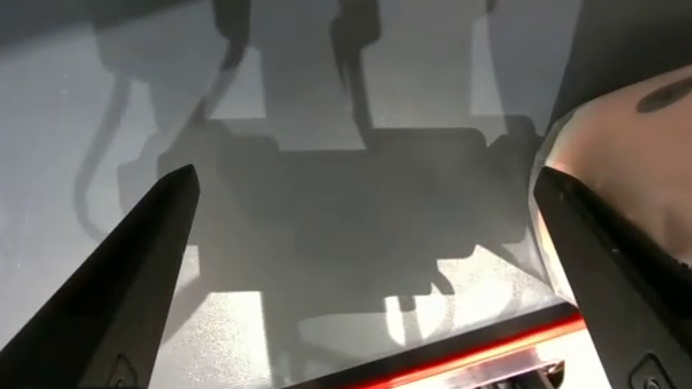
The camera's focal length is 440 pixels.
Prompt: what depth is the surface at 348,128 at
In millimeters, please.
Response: about 145mm

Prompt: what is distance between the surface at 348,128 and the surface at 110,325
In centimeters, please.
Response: about 9.3cm

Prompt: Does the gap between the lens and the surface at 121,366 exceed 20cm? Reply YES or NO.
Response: NO

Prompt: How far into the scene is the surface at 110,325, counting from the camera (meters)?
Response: about 0.076m

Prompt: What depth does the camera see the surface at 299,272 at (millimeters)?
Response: about 158mm

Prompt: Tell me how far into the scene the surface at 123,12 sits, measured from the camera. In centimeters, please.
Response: about 12.7cm

